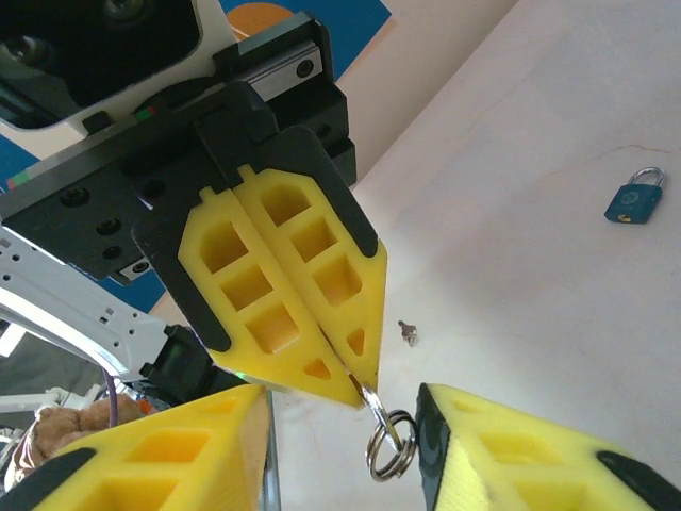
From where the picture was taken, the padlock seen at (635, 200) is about 0.27 metres away.
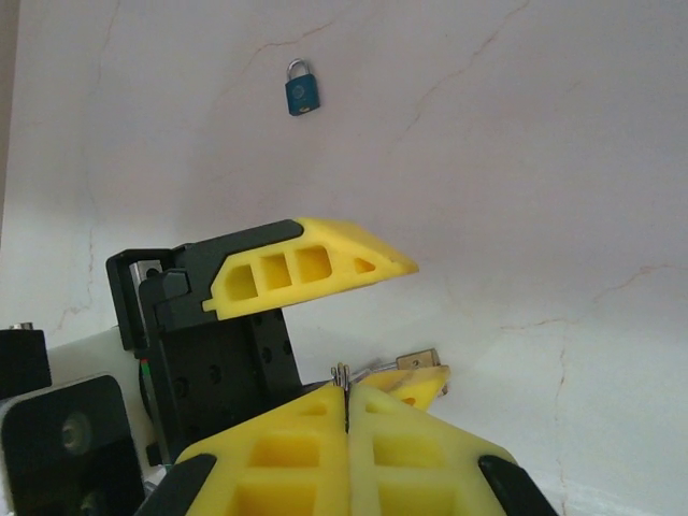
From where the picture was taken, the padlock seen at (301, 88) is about 0.32 metres away.
